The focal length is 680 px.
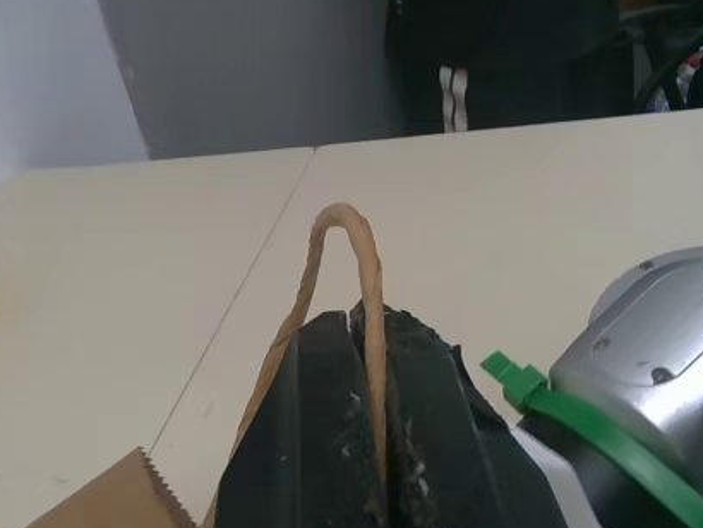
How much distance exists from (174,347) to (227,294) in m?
0.06

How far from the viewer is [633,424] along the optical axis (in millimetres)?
167

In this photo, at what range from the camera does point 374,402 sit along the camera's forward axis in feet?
0.23

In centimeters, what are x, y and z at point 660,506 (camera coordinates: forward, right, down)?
(15.9, 7.1, 5.6)

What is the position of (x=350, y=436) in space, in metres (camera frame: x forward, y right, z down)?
(0.064, 0.000, 0.016)

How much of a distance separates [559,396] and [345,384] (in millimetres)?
127

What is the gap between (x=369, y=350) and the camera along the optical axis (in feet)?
0.25

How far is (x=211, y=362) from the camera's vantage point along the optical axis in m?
0.43

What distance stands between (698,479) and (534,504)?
0.419 feet

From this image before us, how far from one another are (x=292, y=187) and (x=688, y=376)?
19.95 inches

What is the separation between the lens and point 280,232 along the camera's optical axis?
1.862ft

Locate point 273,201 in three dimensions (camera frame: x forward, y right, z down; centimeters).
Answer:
(62.5, -7.2, -5.9)

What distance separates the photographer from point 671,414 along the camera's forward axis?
16.4 centimetres

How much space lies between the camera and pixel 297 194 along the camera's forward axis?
62.9 centimetres

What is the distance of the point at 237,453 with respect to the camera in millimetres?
65

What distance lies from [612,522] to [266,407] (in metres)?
0.12

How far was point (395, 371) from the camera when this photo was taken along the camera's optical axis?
0.241 ft
